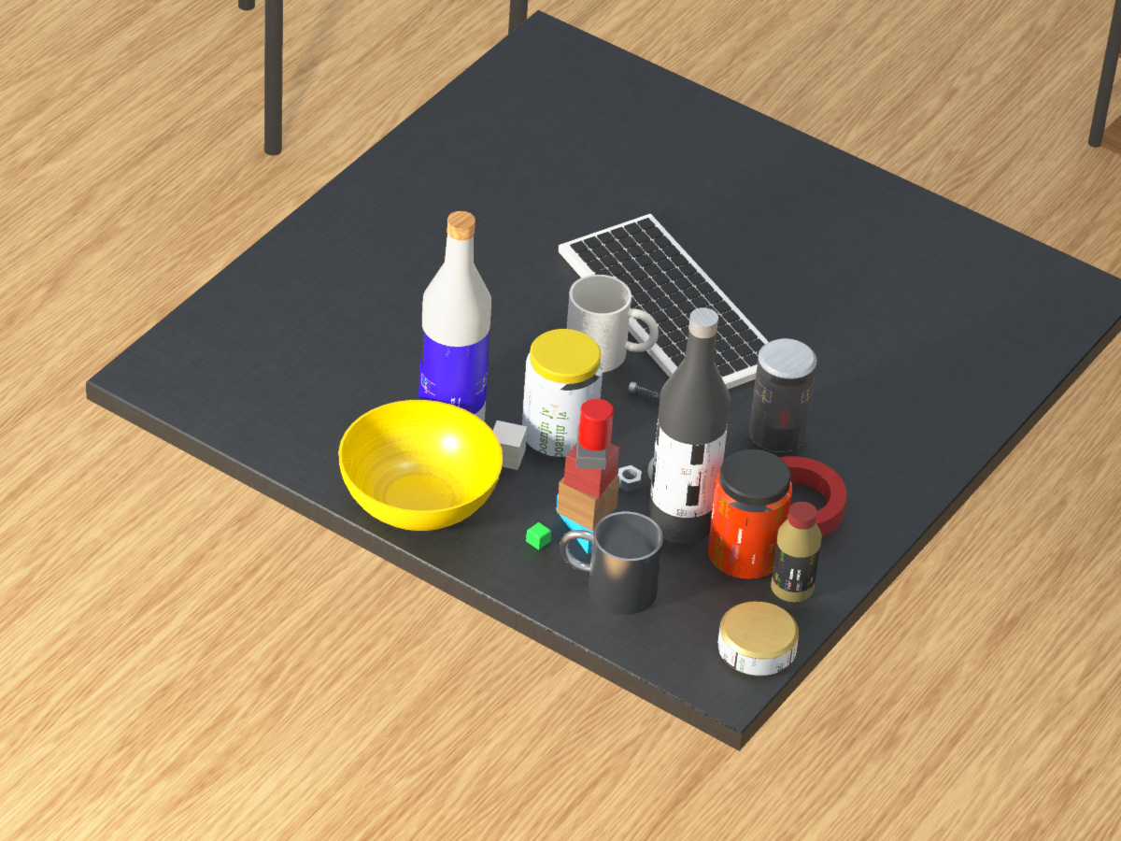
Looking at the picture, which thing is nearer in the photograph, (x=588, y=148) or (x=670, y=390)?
(x=670, y=390)

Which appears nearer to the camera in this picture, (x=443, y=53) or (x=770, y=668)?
(x=770, y=668)

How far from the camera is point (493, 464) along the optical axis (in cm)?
420.5

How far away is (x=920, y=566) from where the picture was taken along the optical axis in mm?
5358

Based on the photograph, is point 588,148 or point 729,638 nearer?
point 729,638

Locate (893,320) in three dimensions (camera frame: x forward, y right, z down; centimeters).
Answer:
(449.3, 39.5, -11.8)

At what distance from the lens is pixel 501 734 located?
5079 mm

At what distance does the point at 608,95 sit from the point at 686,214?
246mm

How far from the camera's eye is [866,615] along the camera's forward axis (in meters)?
5.282

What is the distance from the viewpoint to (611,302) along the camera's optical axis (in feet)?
14.462

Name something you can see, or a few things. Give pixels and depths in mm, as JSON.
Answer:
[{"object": "jar", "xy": [748, 512], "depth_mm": 4086}, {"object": "mug", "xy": [620, 562], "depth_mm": 4057}]

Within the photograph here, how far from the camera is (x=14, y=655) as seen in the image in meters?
5.133

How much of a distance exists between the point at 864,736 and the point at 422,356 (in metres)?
1.159

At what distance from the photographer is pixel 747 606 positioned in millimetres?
4081

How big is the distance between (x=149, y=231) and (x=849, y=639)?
1311 millimetres

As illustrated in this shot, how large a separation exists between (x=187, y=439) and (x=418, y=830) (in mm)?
871

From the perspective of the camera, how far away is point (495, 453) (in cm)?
420.3

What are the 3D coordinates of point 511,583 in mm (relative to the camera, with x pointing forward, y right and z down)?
(4136, -54, 178)
